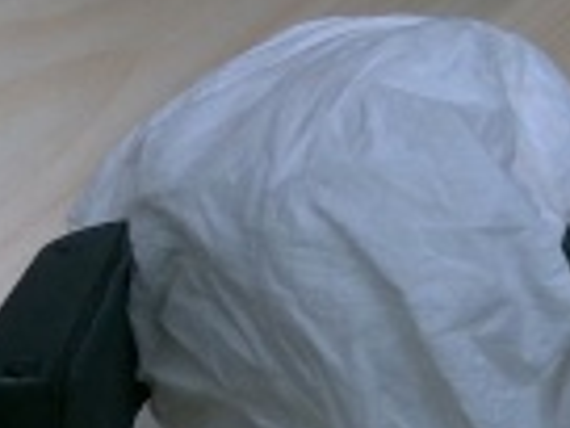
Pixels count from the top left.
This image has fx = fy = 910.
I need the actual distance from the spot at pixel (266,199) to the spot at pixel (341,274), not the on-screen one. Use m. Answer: Looks like 0.011 m.
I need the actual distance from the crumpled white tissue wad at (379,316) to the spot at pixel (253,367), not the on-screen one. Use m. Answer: Looks like 0.015 m.
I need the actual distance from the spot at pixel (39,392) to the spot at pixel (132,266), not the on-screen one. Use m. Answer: Looks like 0.030 m.
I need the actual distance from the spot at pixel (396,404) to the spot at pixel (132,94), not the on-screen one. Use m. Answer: Looks like 0.118 m.
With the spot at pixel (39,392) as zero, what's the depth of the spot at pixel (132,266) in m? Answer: That's about 0.029 m.
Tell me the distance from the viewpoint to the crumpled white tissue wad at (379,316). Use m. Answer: The crumpled white tissue wad at (379,316) sits about 0.085 m away.
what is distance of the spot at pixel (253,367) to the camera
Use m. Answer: Around 0.092 m.
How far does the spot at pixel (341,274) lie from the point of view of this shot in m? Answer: Estimated at 0.086 m.
